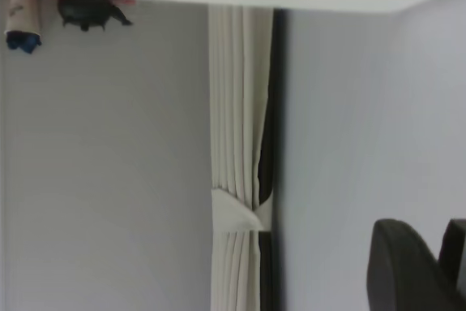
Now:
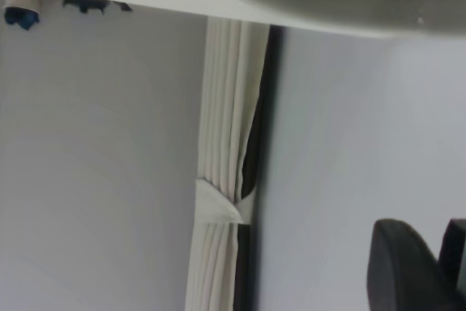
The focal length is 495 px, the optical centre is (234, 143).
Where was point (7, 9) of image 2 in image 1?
[8, 33]
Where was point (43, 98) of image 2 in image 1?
[50, 121]
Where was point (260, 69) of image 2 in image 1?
[267, 70]
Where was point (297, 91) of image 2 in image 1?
[307, 86]
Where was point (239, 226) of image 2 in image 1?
[260, 233]
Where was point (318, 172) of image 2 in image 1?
[338, 166]
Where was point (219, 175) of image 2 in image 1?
[234, 183]
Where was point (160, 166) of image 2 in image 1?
[173, 180]
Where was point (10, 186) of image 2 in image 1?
[23, 212]
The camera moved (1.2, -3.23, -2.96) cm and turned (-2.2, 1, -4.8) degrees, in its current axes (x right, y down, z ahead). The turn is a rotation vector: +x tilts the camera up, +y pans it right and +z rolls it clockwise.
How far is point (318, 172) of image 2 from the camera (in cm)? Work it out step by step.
Same point in image 1: (338, 166)
Lens distortion: small
With the camera's turn undone = (338, 166) rotated by (2.2, -1, 4.8) degrees = (327, 155)
Shift in y = 155 - 172 = -17 px
Pixels from centre = 155 - 143 = 12 px
Depth = (focal length * move down - pixels from centre * move ahead) / shift = (495 * (-3.23) - 12 * (-2.96)) / (-17) = (-1598.85 - (-35.52)) / (-17) = -1563.33 / (-17) = 92.0 cm
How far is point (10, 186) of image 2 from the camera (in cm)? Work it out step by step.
Same point in image 1: (23, 212)
Lens distortion: small
With the camera's turn undone = (23, 212) rotated by (2.2, -1, 4.8) degrees = (9, 175)
Shift in y = 175 - 186 = -11 px
Pixels from centre = 175 - 143 = 32 px
Depth = (focal length * move down - pixels from centre * move ahead) / shift = (495 * (-3.23) - 32 * (-2.96)) / (-11) = (-1598.85 - (-94.72)) / (-11) = -1504.13 / (-11) = 136.7 cm
